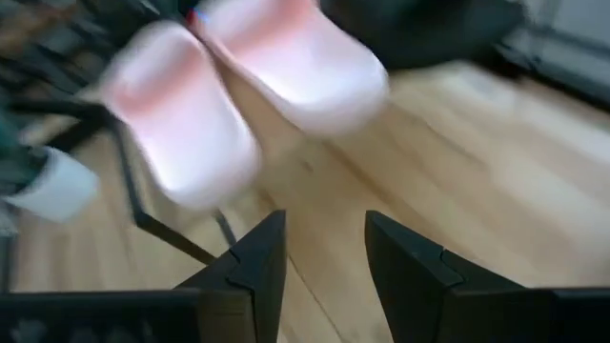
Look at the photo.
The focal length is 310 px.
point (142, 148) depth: 10 inches
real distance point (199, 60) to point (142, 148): 4 inches
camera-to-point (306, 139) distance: 17 inches
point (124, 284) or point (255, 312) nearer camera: point (255, 312)
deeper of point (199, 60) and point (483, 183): point (483, 183)
